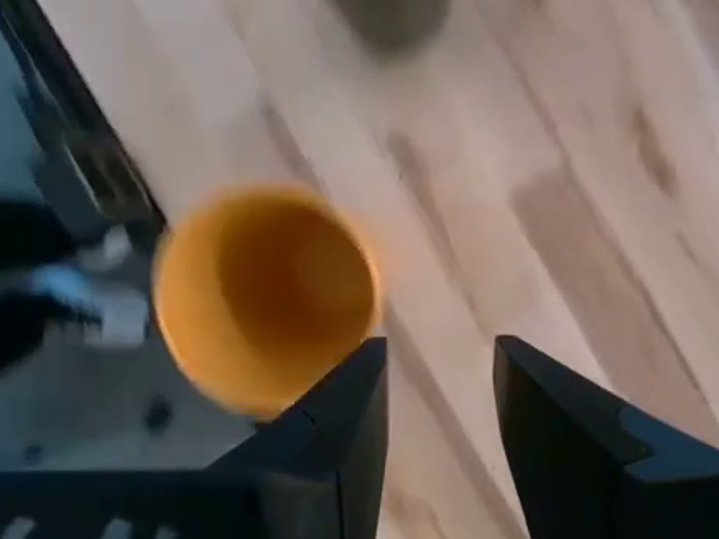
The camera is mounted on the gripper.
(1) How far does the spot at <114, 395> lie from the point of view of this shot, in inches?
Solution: 51.7 inches
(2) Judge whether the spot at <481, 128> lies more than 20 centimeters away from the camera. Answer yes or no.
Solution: yes
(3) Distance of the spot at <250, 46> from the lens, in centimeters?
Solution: 31.9 centimeters
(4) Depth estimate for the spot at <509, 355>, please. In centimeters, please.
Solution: 9.4 centimeters
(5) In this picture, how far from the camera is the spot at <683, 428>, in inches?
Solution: 11.9 inches
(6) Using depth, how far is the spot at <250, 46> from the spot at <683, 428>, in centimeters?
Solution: 34.2 centimeters
